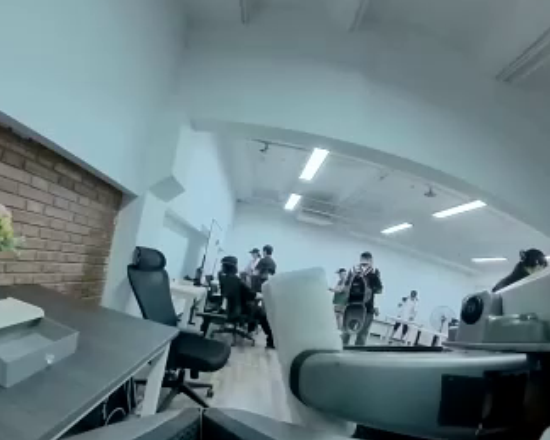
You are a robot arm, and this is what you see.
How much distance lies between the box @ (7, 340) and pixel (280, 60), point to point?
244.1 centimeters

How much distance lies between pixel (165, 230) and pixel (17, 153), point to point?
177.4 centimeters

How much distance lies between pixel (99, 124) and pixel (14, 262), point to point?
80.8 centimeters

